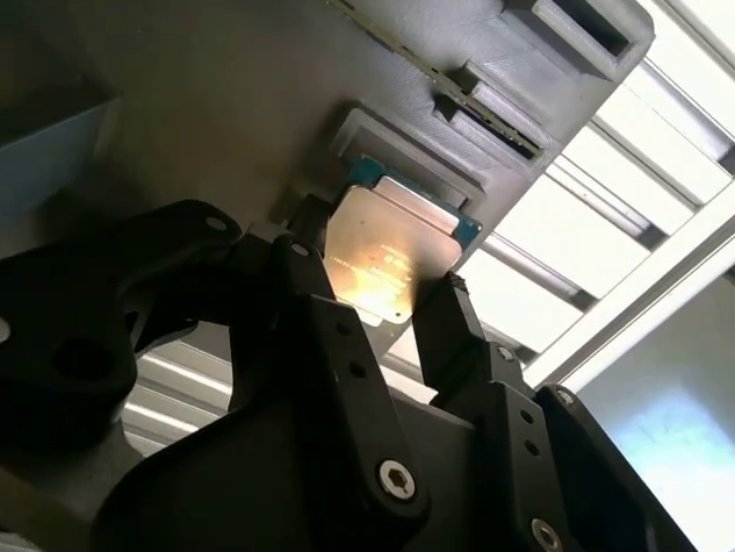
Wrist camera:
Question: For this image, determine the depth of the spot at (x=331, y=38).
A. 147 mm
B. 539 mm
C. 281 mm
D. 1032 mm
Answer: A. 147 mm

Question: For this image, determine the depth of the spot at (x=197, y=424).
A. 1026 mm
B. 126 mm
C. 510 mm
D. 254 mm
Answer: D. 254 mm

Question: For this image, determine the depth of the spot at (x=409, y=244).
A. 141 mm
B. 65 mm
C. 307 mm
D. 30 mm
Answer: A. 141 mm

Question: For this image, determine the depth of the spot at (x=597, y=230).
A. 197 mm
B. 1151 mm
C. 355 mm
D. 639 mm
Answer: A. 197 mm

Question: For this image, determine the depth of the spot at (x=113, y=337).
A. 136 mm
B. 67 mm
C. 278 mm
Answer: B. 67 mm

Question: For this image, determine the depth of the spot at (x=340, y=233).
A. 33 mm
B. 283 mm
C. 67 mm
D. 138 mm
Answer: D. 138 mm

